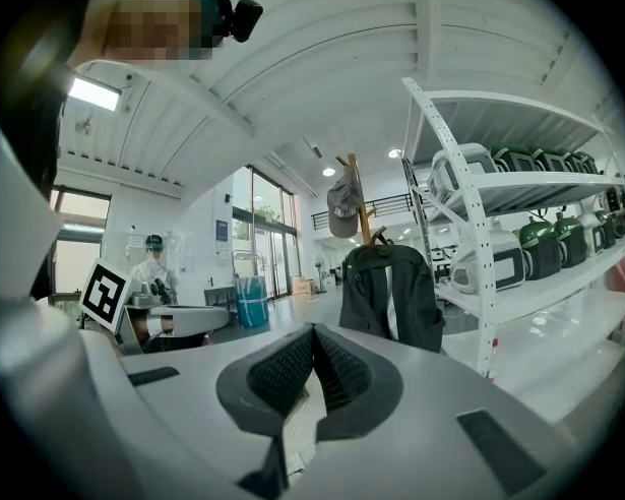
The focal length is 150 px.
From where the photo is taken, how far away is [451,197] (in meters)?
0.494

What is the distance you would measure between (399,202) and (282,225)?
454.4 cm

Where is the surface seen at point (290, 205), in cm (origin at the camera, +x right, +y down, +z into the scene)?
(-95.1, -187.8, 633.1)

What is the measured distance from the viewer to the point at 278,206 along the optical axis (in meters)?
5.607

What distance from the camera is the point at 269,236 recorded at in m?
4.884

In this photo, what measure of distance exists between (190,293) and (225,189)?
244.4 centimetres

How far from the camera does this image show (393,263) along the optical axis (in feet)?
1.489

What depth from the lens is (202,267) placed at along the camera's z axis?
8.405 ft

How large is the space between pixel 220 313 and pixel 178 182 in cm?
323.8

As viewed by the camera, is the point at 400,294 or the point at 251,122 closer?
the point at 400,294

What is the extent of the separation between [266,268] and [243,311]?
2077 millimetres

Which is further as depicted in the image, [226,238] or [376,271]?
[226,238]

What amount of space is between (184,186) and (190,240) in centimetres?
100.6

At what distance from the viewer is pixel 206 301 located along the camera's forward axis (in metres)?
2.347

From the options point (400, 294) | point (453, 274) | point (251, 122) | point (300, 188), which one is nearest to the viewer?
point (400, 294)

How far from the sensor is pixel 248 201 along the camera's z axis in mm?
4162

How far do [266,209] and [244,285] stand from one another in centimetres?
305.6

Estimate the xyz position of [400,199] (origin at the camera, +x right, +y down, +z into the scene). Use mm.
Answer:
(3374, -1925, 5224)

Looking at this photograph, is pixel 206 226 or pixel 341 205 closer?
pixel 341 205

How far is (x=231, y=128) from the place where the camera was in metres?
1.248

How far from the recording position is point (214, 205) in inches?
117.84

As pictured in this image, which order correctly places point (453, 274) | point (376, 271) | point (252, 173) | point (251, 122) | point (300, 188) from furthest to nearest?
point (300, 188)
point (252, 173)
point (251, 122)
point (453, 274)
point (376, 271)

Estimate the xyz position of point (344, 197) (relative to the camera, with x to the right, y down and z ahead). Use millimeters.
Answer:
(112, -187, 525)
